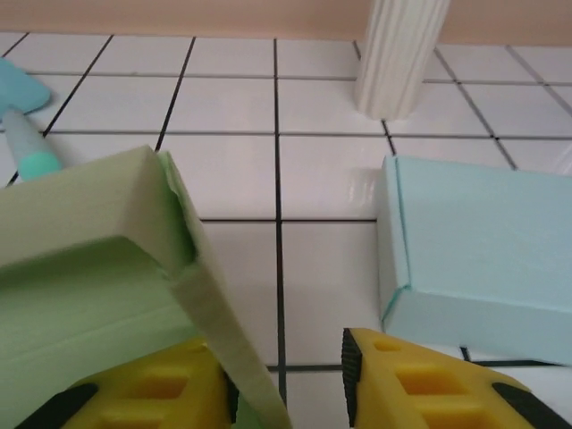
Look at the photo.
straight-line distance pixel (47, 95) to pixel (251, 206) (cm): 23.3
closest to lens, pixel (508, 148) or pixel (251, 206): pixel (251, 206)
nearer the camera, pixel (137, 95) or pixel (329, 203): pixel (329, 203)
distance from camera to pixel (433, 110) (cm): 34.7
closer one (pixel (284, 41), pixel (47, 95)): pixel (47, 95)
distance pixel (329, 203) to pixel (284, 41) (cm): 27.5
